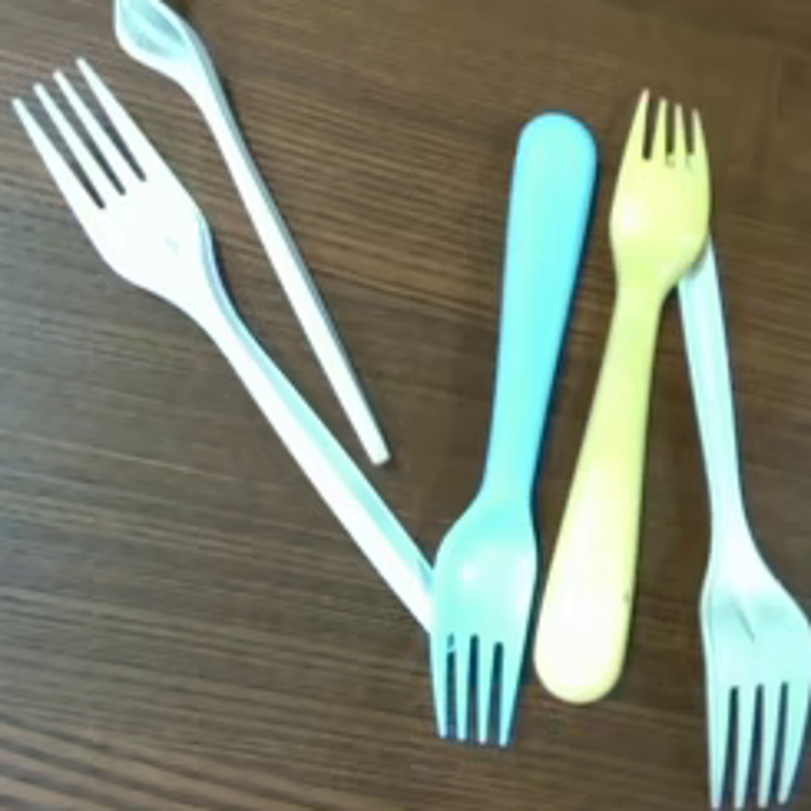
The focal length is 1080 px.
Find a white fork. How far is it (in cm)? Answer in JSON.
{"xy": [759, 637], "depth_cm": 26.2}
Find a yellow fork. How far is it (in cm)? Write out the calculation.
Position in the image: (663, 180)
Edge pixels: (574, 701), (679, 108)
Apparent span = √((679 - 574)² + (701 - 108)²) = 602 px
True span ≈ 15.9 cm
Distance = focal length · true span / apparent span = 1080 · 15.9 / 602 = 28.5 cm
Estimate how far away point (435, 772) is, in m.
0.25
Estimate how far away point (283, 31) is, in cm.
29.0
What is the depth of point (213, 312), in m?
0.27
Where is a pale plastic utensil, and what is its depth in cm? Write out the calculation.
Position in the image: (488, 547)
Edge pixels: (460, 740), (553, 115)
Apparent span = √((553 - 460)² + (740 - 115)²) = 632 px
True span ≈ 15.9 cm
Distance = focal length · true span / apparent span = 1080 · 15.9 / 632 = 27.2 cm
